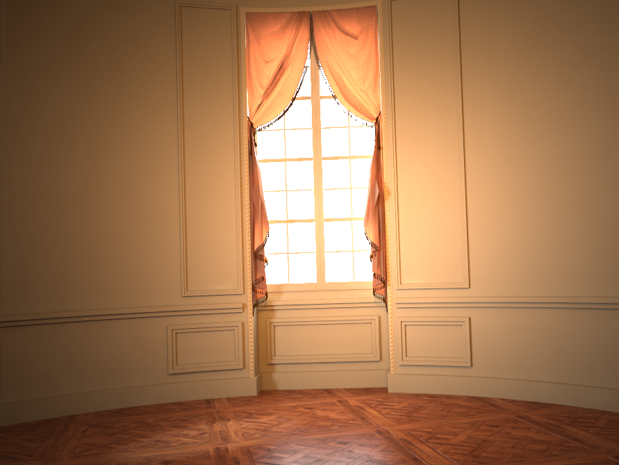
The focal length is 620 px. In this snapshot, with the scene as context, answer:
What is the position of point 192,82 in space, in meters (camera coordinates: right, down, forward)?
(-1.12, -1.43, 6.04)

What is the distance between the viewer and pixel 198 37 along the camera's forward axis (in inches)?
240

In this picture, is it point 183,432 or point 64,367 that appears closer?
point 183,432

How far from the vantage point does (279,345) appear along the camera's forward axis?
6180 millimetres

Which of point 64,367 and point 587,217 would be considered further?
point 64,367

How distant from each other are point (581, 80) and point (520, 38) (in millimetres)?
709

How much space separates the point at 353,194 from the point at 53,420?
3.35m

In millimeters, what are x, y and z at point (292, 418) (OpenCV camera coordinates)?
(-137, 1478, 4877)

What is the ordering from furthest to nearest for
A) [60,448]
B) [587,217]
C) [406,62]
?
1. [406,62]
2. [587,217]
3. [60,448]

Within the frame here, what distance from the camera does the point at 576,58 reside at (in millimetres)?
4925

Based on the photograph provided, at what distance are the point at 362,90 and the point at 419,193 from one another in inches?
46.0

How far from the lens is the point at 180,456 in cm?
400

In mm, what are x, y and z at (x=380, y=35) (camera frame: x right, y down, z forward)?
(687, -1898, 5969)

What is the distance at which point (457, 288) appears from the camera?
5.54 m

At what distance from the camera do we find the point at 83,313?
550 centimetres

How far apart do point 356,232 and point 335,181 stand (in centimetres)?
55

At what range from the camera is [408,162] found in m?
5.81

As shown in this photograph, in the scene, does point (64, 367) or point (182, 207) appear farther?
point (182, 207)

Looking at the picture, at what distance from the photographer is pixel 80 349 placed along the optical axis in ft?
18.1

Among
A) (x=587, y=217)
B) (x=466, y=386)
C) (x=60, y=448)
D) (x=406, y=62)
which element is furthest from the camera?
(x=406, y=62)

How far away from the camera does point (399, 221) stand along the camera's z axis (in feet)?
19.1

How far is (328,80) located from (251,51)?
2.67 feet

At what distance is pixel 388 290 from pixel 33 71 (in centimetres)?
365
